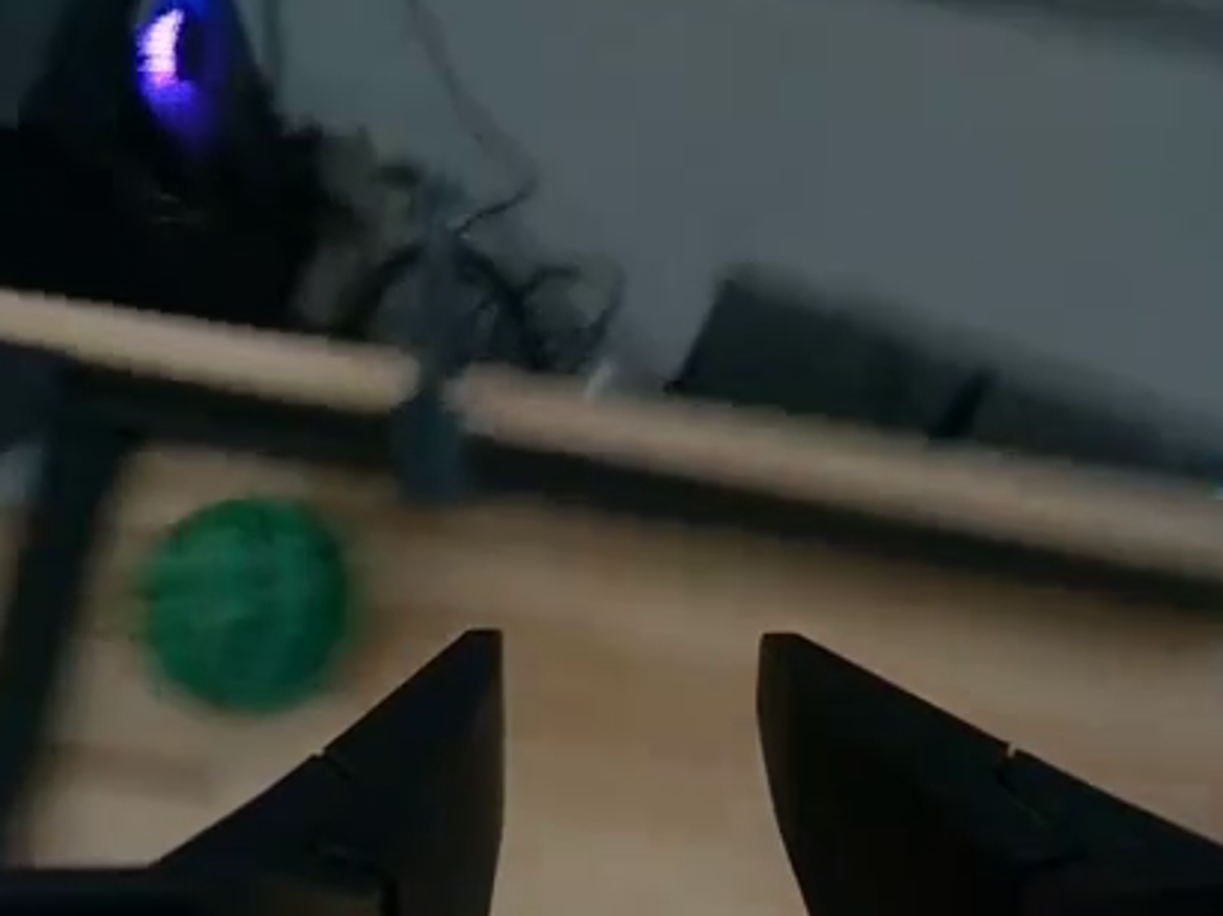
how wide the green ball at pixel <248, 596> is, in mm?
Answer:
around 54 mm
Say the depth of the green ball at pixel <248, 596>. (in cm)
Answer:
around 25.5 cm
